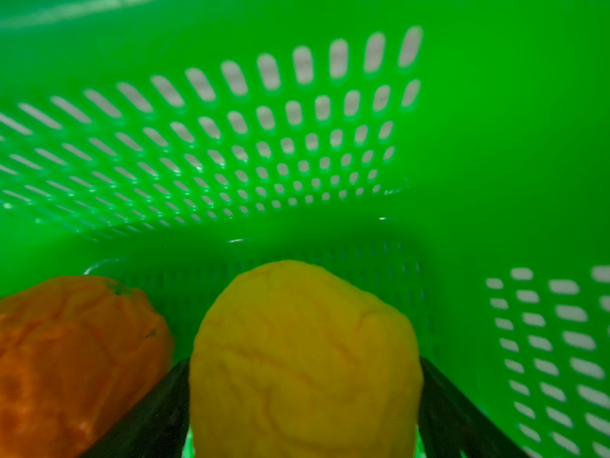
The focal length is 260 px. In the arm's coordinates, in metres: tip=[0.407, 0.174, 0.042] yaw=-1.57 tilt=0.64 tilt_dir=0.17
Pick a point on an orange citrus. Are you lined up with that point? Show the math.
Orange citrus: at (47, 357)
Going straight down, the gripper lands at: (301, 371)
Offset right in the picture ≈ -0.067 m
Offset up in the picture ≈ 0.012 m
Picture right, in the arm's axes = (cos(yaw), sin(yaw)) = (cos(-1.57), sin(-1.57)) = (0.001, -1.000)
Picture up, in the arm's axes = (-sin(yaw), cos(yaw)) = (1.000, 0.001)
Move = offset right · picture right + offset up · picture up = -0.067 · (0.001, -1.000) + 0.012 · (1.000, 0.001) = (0.012, 0.067) m
Goal = tip + move = (0.407, 0.174) + (0.012, 0.067) = (0.419, 0.241) m
Distance to move = √(0.012² + 0.067²) = 0.068 m
Lined up (within 0.02 m)? 0.068 ≥ 0.02, so no
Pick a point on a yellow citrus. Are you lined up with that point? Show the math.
Yellow citrus: at (304, 348)
Going straight down, the gripper lands at: (301, 371)
Offset right in the picture ≈ 0.005 m
Offset up in the picture ≈ 0.015 m
Picture right, in the arm's axes = (cos(yaw), sin(yaw)) = (cos(-1.57), sin(-1.57)) = (0.001, -1.000)
Picture up, in the arm's axes = (-sin(yaw), cos(yaw)) = (1.000, 0.001)
Move = offset right · picture right + offset up · picture up = 0.005 · (0.001, -1.000) + 0.015 · (1.000, 0.001) = (0.015, -0.005) m
Goal = tip + move = (0.407, 0.174) + (0.015, -0.005) = (0.422, 0.169) m
Distance to move = √(0.015² + (-0.005)²) = 0.016 m
Lined up (within 0.02 m)? 0.016 < 0.02, so yes
